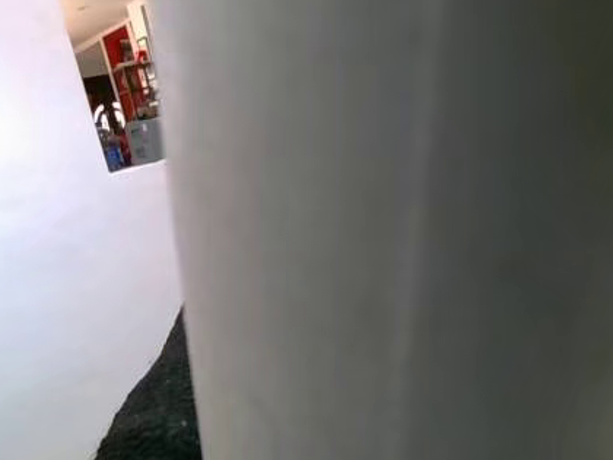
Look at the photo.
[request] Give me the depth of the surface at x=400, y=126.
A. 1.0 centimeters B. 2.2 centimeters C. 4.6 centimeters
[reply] C
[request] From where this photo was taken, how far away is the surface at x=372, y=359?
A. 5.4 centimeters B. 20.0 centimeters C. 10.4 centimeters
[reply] A
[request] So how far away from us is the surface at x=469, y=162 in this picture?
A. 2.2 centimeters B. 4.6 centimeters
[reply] B
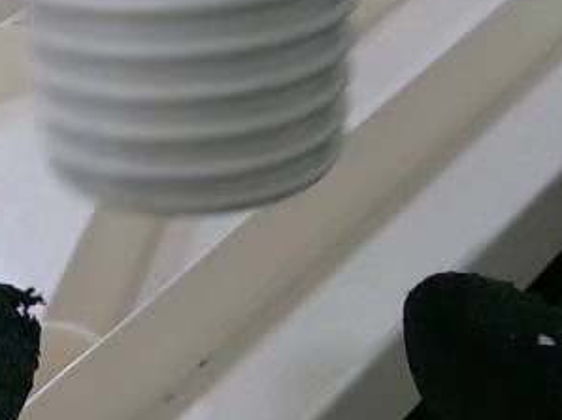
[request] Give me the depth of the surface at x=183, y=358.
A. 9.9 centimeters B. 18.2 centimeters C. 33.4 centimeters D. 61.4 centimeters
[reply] B
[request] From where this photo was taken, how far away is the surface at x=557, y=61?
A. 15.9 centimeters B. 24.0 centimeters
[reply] B
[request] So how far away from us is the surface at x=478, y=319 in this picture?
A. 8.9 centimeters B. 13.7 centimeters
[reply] A
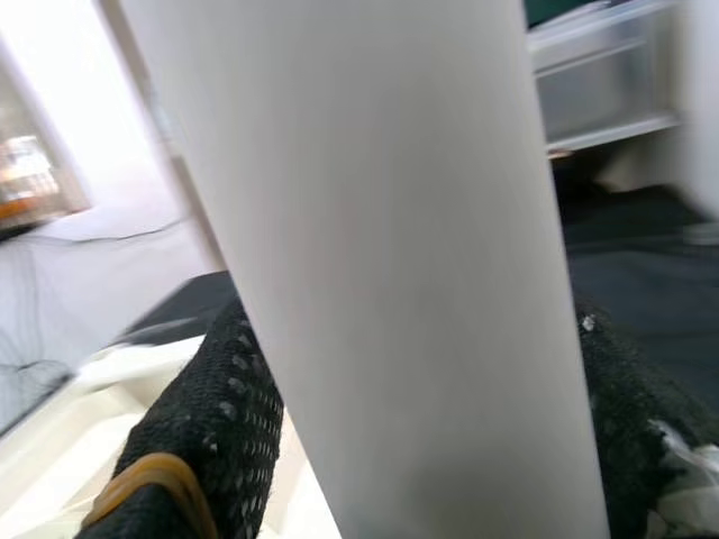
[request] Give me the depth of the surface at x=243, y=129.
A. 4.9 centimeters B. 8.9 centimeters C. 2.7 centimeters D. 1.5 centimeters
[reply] A
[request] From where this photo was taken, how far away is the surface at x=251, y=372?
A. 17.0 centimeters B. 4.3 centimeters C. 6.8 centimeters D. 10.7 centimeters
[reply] C
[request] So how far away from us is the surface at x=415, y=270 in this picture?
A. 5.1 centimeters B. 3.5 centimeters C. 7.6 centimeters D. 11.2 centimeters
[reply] A
